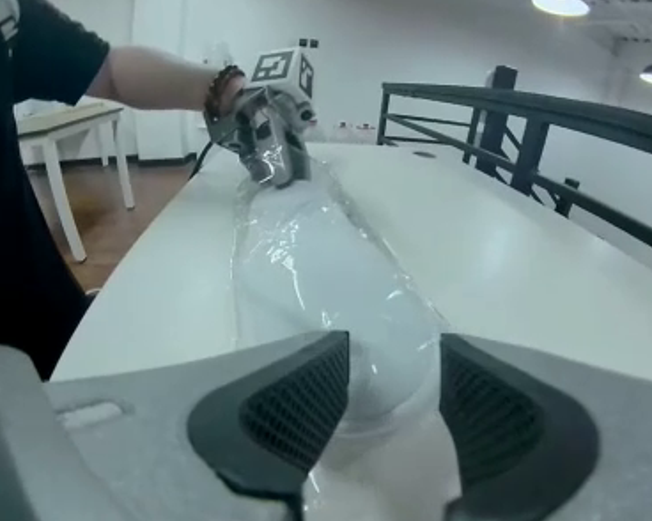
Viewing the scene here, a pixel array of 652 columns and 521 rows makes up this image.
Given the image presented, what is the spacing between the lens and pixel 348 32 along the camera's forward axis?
8.027 ft

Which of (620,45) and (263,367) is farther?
(620,45)

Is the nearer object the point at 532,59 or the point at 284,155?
the point at 284,155

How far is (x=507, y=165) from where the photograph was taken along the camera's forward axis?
2.287ft

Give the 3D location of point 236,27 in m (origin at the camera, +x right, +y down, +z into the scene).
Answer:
(-1.188, -2.532, 2.384)

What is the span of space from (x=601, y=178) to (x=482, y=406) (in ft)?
19.85

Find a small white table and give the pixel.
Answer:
(75, 126)

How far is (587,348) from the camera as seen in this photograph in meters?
0.15

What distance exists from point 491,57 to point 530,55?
77.8 centimetres

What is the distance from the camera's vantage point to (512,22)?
7.159ft

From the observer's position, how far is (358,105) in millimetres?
2952

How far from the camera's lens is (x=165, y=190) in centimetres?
244.0

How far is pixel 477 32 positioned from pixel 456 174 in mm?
3697

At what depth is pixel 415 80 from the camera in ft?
9.08

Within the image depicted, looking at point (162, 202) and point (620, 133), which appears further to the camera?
point (162, 202)

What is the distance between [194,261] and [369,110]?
3.36 meters

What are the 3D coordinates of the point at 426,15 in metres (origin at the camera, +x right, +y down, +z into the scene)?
(1.084, -2.994, 2.267)

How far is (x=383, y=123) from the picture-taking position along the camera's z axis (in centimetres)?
193.1
